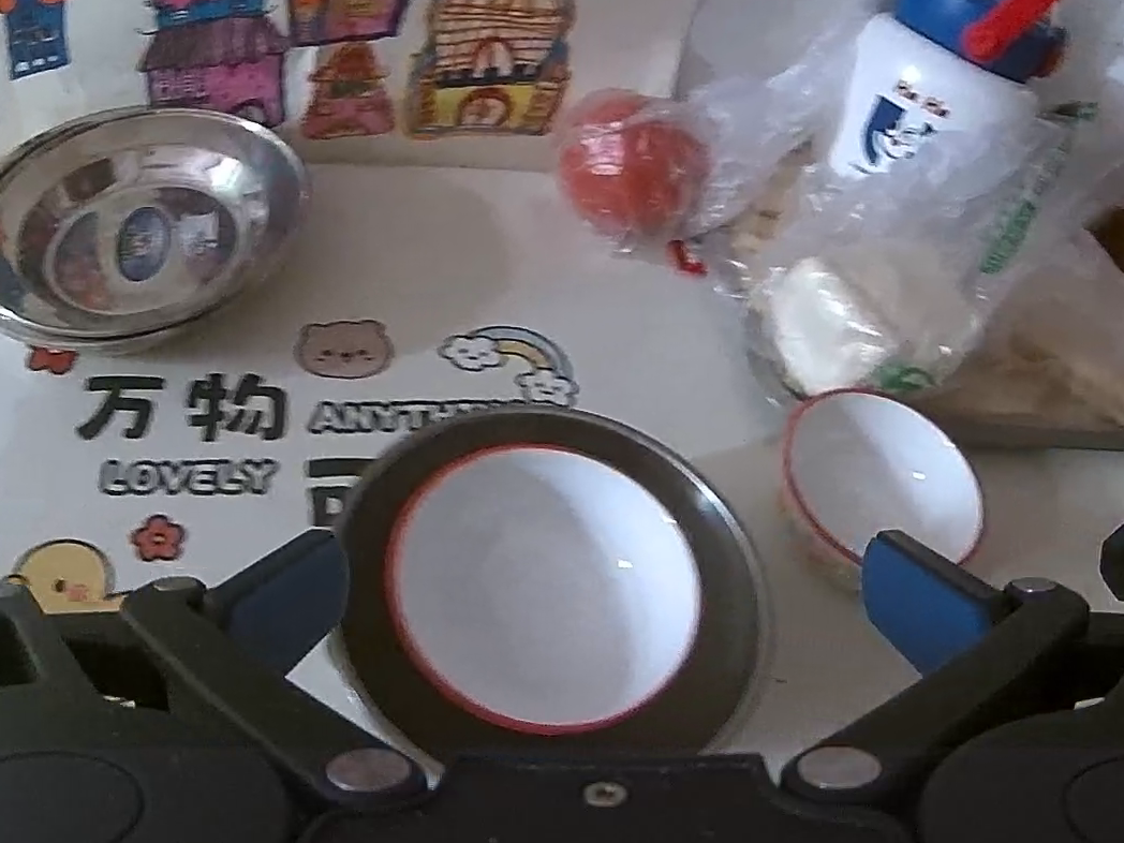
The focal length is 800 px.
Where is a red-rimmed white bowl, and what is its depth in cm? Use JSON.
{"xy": [544, 589], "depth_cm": 23.6}
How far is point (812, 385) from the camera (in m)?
0.33
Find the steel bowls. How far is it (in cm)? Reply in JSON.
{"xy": [131, 240], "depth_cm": 31.4}
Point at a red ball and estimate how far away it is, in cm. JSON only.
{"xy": [634, 171], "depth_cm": 37.0}
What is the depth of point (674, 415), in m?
0.34
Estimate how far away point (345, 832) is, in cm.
5.0
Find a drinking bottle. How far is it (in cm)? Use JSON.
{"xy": [938, 78], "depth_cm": 35.9}
